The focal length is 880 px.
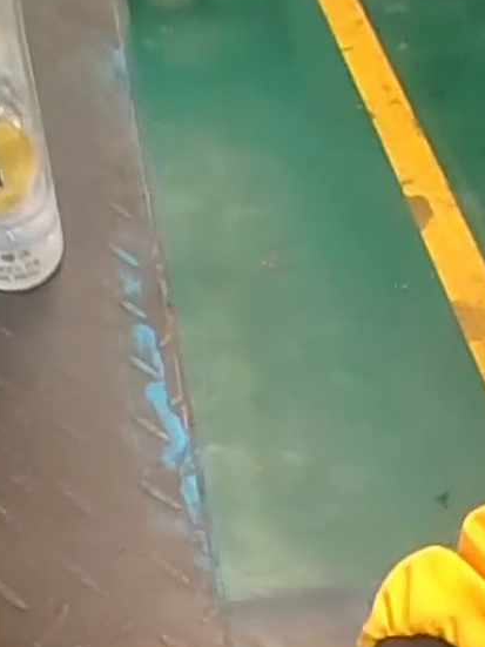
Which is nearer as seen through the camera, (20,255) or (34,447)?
(34,447)

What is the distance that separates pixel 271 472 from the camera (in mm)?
1208

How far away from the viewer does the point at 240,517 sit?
1.150m

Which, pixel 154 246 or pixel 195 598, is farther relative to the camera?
pixel 154 246

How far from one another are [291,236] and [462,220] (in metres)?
0.288

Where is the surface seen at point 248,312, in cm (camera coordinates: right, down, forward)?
(0.8, -1.4, 135.1)

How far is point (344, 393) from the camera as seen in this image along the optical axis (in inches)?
52.30

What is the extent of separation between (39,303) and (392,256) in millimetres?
1086

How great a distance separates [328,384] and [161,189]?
19.12 inches

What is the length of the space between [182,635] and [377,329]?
106.8 centimetres

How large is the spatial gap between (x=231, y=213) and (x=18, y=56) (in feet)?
3.727

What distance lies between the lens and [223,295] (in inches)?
55.95

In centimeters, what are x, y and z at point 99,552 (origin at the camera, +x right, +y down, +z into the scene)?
(-6.8, 10.8, 40.6)

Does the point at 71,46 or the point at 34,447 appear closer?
the point at 34,447

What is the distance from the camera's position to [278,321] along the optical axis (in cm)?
136.4

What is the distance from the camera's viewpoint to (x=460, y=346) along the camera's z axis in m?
1.426

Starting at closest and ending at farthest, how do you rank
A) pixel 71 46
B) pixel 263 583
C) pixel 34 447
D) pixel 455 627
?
pixel 455 627 < pixel 34 447 < pixel 71 46 < pixel 263 583

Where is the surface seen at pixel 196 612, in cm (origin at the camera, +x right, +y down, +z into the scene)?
(-2.1, 13.2, 38.9)

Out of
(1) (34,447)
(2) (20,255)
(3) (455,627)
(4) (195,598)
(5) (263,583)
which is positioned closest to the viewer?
(3) (455,627)

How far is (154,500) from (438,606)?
0.148 metres

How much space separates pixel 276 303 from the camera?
138.3cm

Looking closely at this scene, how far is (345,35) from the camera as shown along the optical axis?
6.426ft

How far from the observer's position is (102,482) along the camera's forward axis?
430 mm
